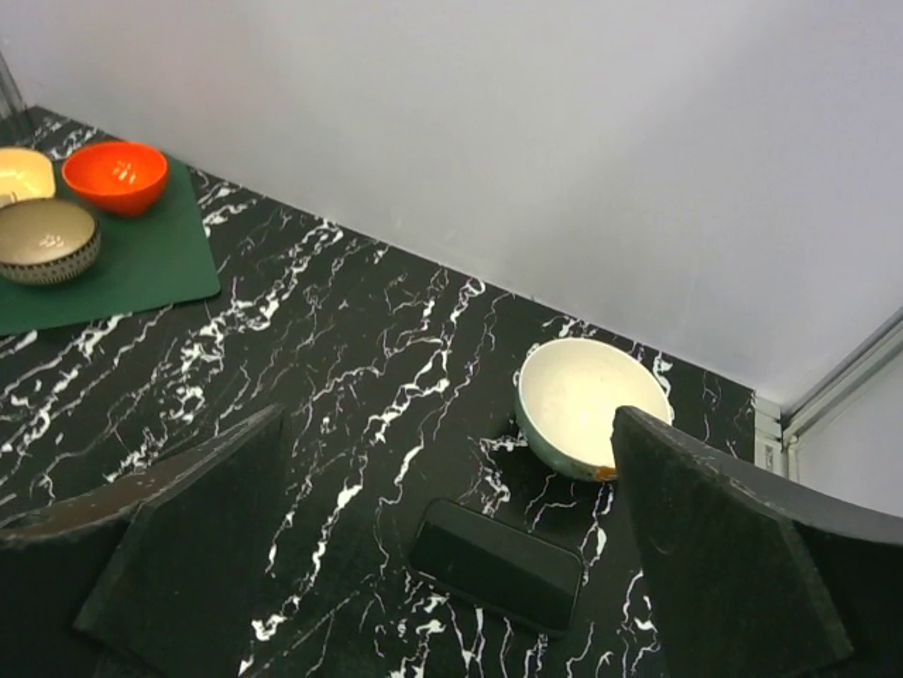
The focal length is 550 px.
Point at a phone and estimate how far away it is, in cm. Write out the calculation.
Location: (512, 572)
Edges: (417, 534), (576, 600)
Apparent size = √((576 - 417)² + (600 - 534)²) = 172 px
Physical size ≈ 15.0 cm
Distance = focal length · physical size / apparent size = 550 · 15.0 / 172 = 48.0 cm
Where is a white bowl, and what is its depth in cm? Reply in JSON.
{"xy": [574, 382], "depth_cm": 59.2}
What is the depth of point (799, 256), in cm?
56.5
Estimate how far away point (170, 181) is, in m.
0.754
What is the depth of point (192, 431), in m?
0.524
